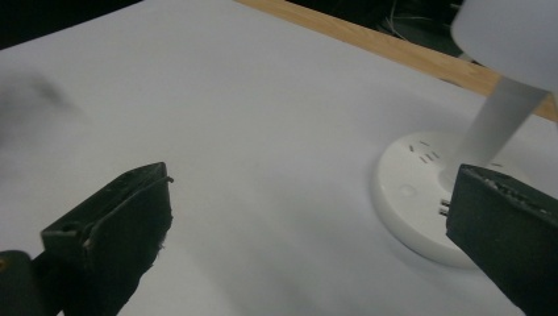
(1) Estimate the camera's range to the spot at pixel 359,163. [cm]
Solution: Measured from the camera, the spot at pixel 359,163 is 27.4 cm away.
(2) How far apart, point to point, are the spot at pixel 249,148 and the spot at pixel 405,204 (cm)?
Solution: In the real scene, the spot at pixel 249,148 and the spot at pixel 405,204 are separated by 15.6 cm, point to point.
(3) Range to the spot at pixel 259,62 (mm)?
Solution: The z-distance from the camera to the spot at pixel 259,62 is 397 mm.
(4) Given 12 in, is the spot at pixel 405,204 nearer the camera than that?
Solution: Yes
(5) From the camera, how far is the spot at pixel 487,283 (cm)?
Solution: Seen from the camera, the spot at pixel 487,283 lies at a depth of 20.0 cm.
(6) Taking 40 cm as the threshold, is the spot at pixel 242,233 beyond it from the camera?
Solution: No
